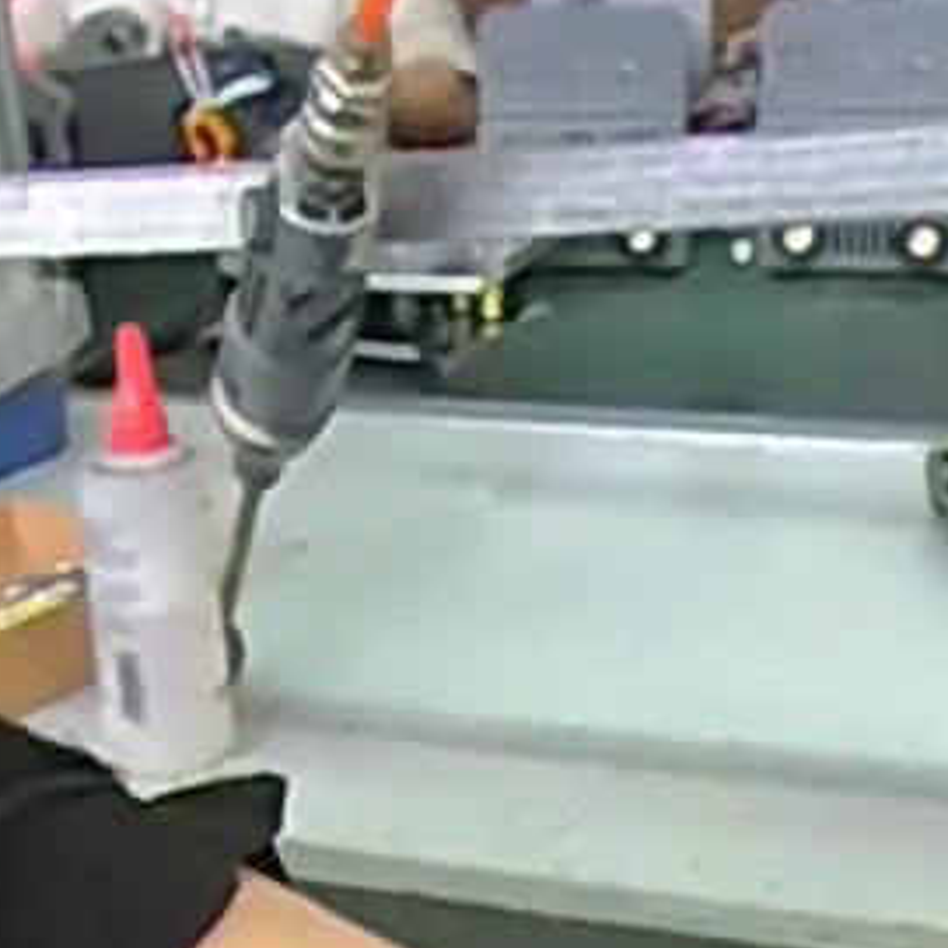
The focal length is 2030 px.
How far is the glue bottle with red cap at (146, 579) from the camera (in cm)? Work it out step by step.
Opposite edges: (128, 321), (172, 781)
Actual size across the view ≈ 18.0 cm
Apparent size = √((172 - 128)² + (781 - 321)²) = 462 px
Depth = focal length × actual size / apparent size = 2030 × 18.0 / 462 = 79.1 cm
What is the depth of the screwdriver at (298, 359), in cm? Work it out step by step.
Opposite edges: (357, 44), (231, 682)
Actual size across the view ≈ 19.7 cm
Apparent size = √((357 - 231)² + (682 - 44)²) = 650 px
Depth = focal length × actual size / apparent size = 2030 × 19.7 / 650 = 61.5 cm
